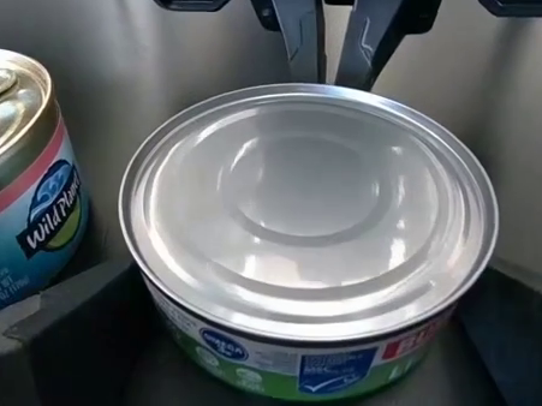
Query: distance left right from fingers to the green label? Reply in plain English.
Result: Should be 0.6 cm left.
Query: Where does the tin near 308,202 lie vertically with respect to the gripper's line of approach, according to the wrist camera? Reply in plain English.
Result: 2.4 cm up in the wrist view.
